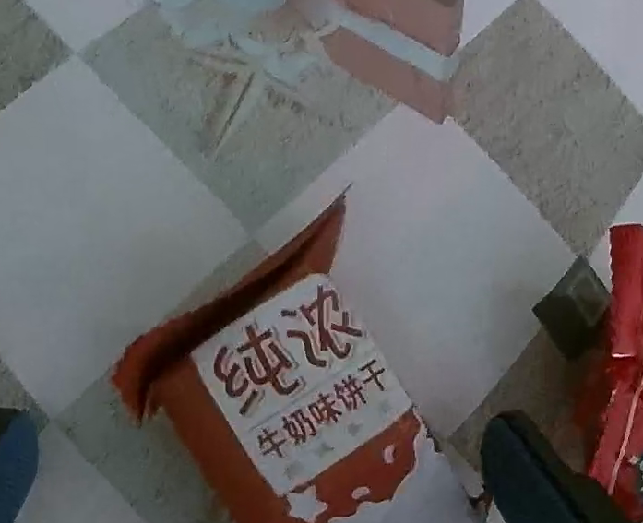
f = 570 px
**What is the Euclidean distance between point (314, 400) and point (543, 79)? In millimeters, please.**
Around 119 mm

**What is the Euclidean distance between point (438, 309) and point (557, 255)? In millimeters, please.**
Around 40 mm

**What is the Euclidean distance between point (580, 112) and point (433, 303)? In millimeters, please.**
Around 79 mm

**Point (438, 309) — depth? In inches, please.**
Around 5.3 in

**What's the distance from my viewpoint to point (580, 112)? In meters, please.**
Around 0.156 m

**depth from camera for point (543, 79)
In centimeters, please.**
Around 15.6 cm

